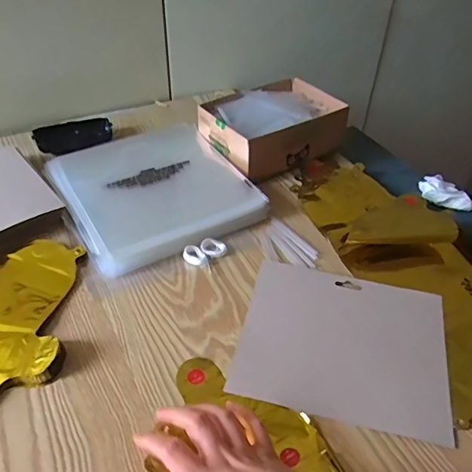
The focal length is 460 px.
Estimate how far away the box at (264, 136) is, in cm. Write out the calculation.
Endpoints: (214, 147), (346, 103)
True size ≈ 20.3 cm
Apparent size = √((346 − 214)² + (147 − 103)²) = 139 px
Distance from the camera = focal length × true size ÷ apparent size = 460 × 20.3 ÷ 139 = 67.2 cm
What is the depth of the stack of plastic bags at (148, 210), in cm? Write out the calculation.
Endpoints: (87, 250), (256, 185)
True size ≈ 23.3 cm
Apparent size = √((256 − 87)² + (250 − 185)²) = 181 px
Distance from the camera = focal length × true size ÷ apparent size = 460 × 23.3 ÷ 181 = 59.2 cm
